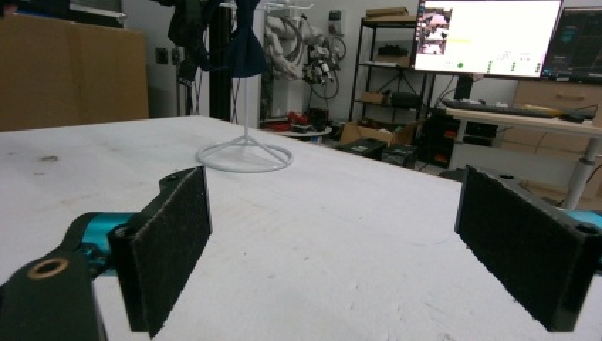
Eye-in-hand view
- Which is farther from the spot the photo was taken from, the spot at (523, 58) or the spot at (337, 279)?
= spot at (523, 58)
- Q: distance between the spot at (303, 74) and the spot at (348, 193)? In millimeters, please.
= 2839
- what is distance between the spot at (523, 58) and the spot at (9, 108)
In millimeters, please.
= 2507
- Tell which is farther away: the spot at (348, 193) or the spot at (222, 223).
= spot at (348, 193)
